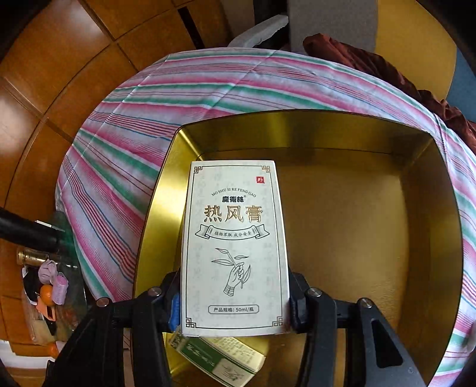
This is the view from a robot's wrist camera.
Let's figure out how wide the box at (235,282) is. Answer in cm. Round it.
5 centimetres
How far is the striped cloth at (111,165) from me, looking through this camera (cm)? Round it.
27 centimetres
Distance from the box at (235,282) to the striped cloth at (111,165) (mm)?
311 millimetres
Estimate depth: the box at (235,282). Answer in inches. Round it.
3 inches
